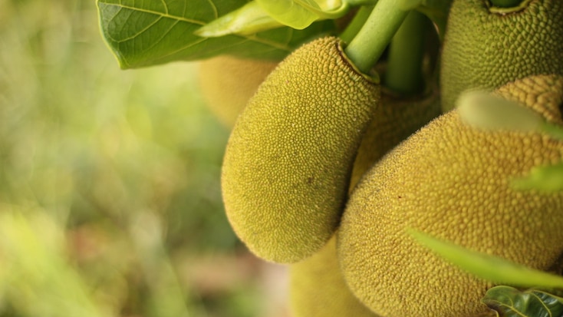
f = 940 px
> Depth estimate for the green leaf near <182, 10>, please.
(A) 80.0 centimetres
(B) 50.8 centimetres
A
